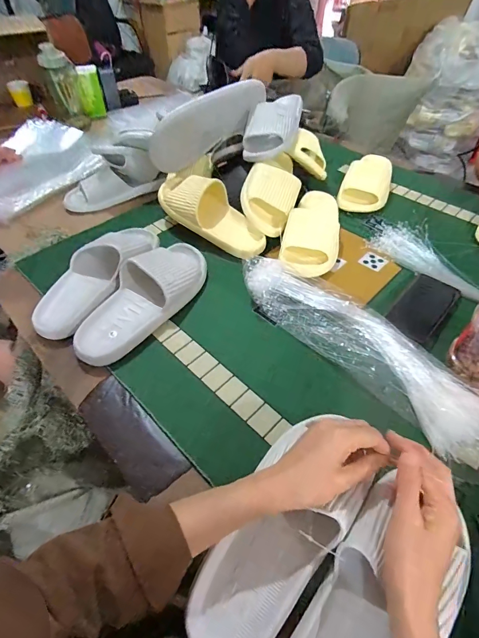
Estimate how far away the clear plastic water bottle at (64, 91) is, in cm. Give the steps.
Edge pixels: (48, 42), (80, 129)
Real span ≈ 29.6 cm
Span in pixels = √((80 - 48)² + (129 - 42)²) = 93 px
Focal length ≈ 350 px
Distance = focal length × real span / span in pixels = 350 × 29.6 / 93 = 111.4 cm
